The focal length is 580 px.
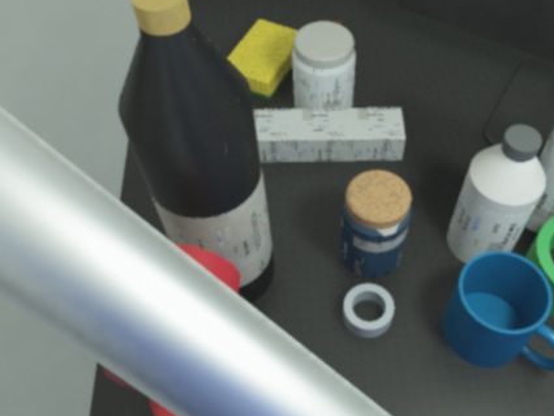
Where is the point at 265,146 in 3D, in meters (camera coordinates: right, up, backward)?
(-0.011, 0.067, -0.641)

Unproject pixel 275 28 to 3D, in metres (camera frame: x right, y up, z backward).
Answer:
(0.000, 0.231, -0.753)

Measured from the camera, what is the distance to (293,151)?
2.123ft

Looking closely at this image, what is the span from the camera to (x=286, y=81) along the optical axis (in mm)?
739

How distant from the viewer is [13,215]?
0.690 ft

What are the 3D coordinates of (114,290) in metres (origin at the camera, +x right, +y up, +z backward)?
(-0.059, -0.030, -0.219)

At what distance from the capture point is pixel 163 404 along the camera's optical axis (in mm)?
239

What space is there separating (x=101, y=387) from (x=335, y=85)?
0.385 meters

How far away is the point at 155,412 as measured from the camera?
18.69 inches

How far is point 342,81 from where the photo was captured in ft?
2.092

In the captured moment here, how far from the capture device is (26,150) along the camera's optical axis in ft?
0.725

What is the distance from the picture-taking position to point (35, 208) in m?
0.213

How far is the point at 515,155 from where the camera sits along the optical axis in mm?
457
